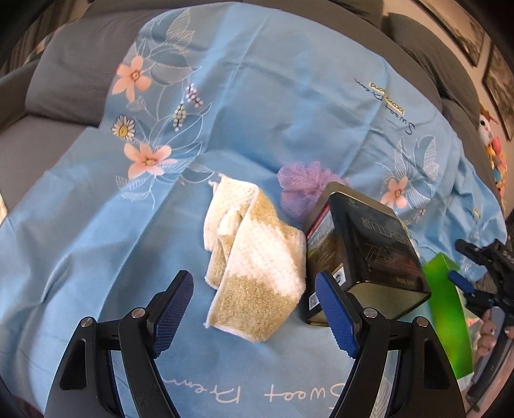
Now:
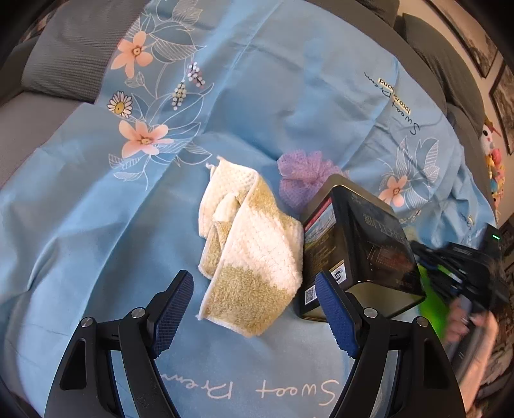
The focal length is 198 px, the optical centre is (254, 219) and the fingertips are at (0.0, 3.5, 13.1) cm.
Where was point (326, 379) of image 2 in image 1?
[335, 383]
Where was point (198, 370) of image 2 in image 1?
[206, 375]
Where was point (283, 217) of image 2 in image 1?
[284, 227]
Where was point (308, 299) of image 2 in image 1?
[312, 304]
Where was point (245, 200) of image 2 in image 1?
[247, 213]
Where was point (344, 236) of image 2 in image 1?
[343, 240]
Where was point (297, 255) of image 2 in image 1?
[300, 263]
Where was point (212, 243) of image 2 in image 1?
[217, 255]
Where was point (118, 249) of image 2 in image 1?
[128, 265]
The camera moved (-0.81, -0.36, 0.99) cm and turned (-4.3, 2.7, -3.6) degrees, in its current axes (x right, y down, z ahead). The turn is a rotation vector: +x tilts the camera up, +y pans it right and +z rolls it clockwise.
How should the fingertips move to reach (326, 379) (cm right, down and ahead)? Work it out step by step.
Match in image 1: (335, 383)
Lens distortion: too large to triangulate
Depth ≈ 13.9 cm
Right of the camera ≈ 7.1 cm
Down from the camera ≈ 15.8 cm
Offset = (right, down, depth) - fingertips = (7.1, 15.8, 13.9) - (0.0, 3.5, 13.1) = (7.1, 12.3, 0.8) cm
Between the fingers? no
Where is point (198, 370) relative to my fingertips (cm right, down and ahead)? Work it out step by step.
Match in image 1: (206, 375)
Lens distortion: large, but it has little effect on this depth
Corrected for the turn = (206, 375) rotated by (4.3, -2.7, 3.6) degrees = (190, 351)
Shift in y = 351 - 370 = -19 px
Pixels from centre = 351 - 219 = 132 px
Depth = (focal length × move down - pixels from centre × move ahead) / shift = (198 × (-0.36) - 132 × 0.99) / (-19) = (-71.28 - 130.68) / (-19) = -201.96 / (-19) = 10.6 cm
Right of the camera ≈ -4.0 cm
Down from the camera ≈ 10.7 cm
Offset = (right, down, depth) - fingertips = (-4.0, 10.7, 10.6) - (0.0, 3.5, 13.1) = (-4.0, 7.2, -2.5) cm
Between the fingers? no
